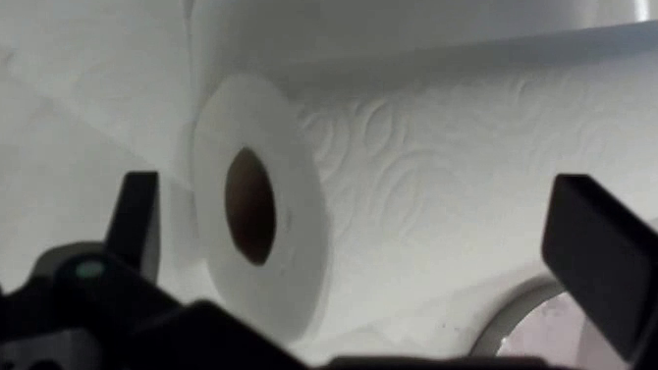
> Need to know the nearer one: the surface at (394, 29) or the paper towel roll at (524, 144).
the paper towel roll at (524, 144)
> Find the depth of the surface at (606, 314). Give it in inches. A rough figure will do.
about 6 inches
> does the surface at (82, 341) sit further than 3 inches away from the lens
yes
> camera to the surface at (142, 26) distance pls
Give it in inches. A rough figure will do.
about 12 inches
